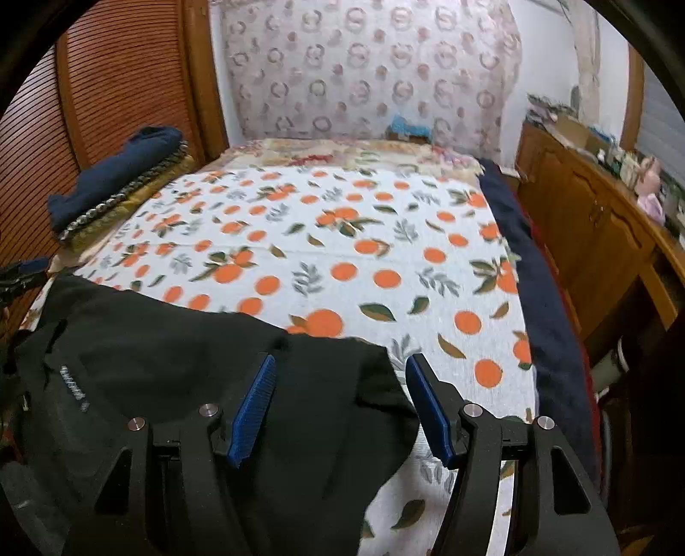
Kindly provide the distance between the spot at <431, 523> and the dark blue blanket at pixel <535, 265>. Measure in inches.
Just about 29.2 in.

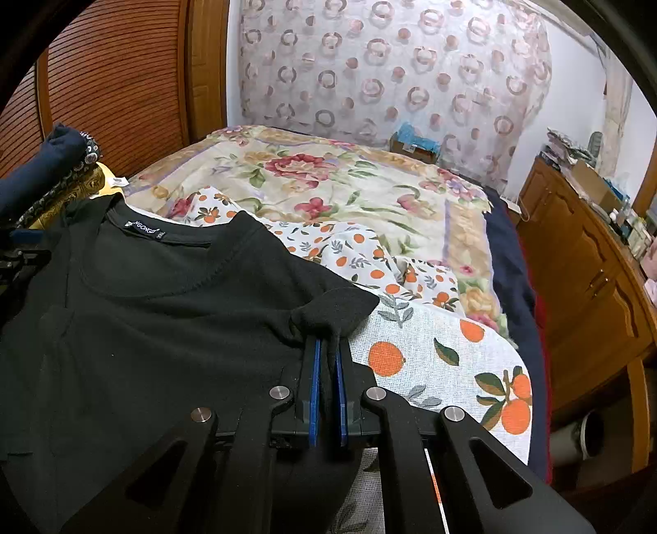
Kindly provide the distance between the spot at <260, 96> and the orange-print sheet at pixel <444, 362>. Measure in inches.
Just about 86.0 in.

